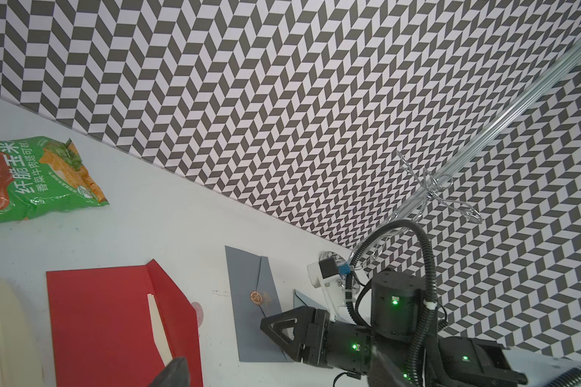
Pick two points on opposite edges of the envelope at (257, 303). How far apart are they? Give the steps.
Physical size ≈ 21.4 cm
Edge pixels: (251, 253), (265, 361)
Size in pixels = √((265 - 251)² + (361 - 253)²) = 109 px
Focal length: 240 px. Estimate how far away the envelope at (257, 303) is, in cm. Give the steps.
Depth = focal length × physical size / size in pixels = 240 × 21.4 / 109 = 47.1 cm
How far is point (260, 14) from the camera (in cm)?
43.3
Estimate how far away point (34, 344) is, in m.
0.236
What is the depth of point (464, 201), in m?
0.764
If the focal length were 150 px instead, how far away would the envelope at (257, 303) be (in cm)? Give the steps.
Depth = focal length × physical size / size in pixels = 150 × 21.4 / 109 = 29.4 cm
